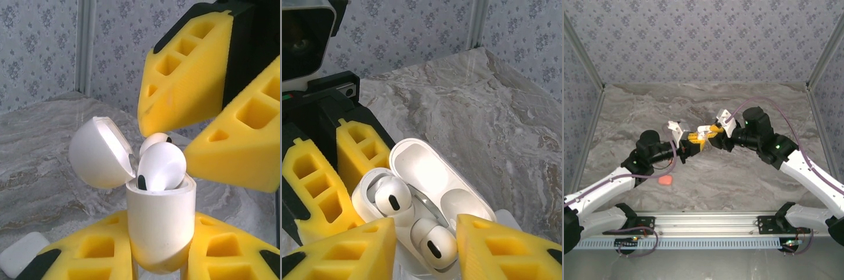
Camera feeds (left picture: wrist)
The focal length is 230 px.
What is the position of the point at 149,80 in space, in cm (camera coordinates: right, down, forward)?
(0.4, -2.7, 10.4)

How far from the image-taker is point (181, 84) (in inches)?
3.93

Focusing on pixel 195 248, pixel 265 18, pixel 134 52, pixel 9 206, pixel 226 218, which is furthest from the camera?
pixel 134 52

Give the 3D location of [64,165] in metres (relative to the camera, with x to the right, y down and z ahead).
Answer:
(-0.161, 0.054, 0.501)

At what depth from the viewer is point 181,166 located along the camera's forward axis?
2.75 inches

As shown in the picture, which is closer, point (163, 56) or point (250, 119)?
point (250, 119)

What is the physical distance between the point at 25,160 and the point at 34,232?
19.5 centimetres

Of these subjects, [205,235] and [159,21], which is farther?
[159,21]

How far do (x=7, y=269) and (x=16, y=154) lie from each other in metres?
0.263

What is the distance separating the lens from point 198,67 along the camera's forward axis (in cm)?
10.1

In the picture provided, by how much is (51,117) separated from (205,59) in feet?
2.027

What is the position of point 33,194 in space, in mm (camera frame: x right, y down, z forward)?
(-191, 97, 424)

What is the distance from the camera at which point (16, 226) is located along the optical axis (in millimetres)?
365

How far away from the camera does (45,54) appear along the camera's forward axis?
2.290 feet

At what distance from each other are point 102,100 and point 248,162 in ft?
2.768

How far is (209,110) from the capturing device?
0.127 metres

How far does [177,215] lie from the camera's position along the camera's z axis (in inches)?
2.41

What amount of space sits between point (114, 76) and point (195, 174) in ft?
2.552

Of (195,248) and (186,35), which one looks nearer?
(195,248)

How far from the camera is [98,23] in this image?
762 millimetres

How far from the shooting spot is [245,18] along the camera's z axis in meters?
0.105

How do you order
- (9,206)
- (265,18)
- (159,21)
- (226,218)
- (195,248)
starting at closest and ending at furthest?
(195,248) < (265,18) < (9,206) < (226,218) < (159,21)
